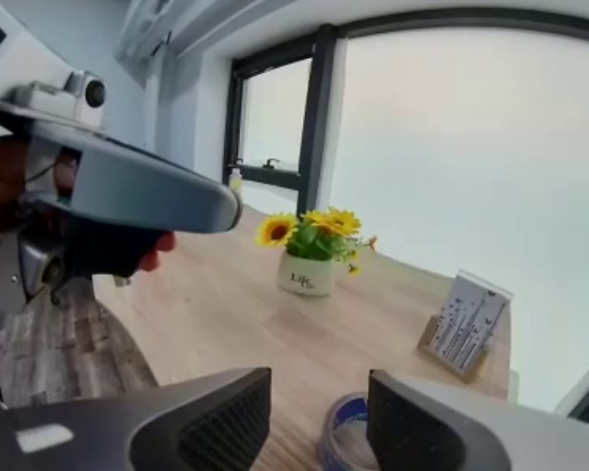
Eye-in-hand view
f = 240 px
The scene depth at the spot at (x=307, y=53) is 48.9 in.
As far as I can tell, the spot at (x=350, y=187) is 47.8 in from the camera.
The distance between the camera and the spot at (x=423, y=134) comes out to 35.5 in.
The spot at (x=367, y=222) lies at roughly 45.8 in from the camera.
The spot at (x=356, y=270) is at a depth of 17.8 in.
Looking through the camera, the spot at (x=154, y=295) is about 16.7 in away.
